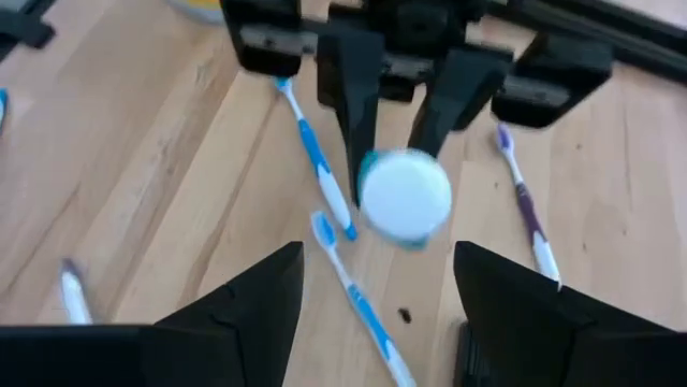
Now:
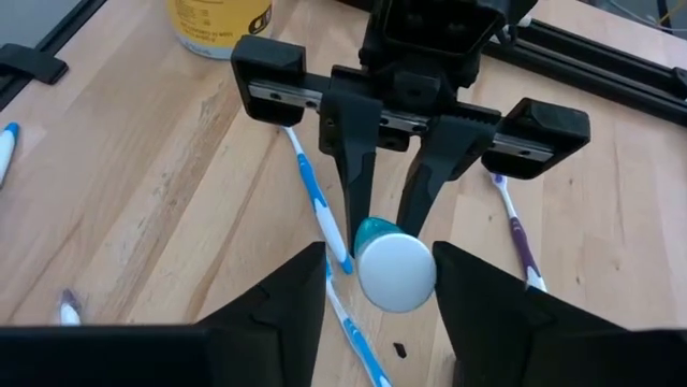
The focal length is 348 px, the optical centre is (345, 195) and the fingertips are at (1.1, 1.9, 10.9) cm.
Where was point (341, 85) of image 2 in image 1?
[340, 25]
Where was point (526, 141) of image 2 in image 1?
[540, 82]
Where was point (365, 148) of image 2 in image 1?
[367, 91]
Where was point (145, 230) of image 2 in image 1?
[143, 199]
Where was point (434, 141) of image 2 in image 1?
[441, 80]
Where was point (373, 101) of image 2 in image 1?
[374, 35]
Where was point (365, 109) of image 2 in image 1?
[366, 45]
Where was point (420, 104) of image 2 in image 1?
[426, 41]
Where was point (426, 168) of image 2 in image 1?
[433, 111]
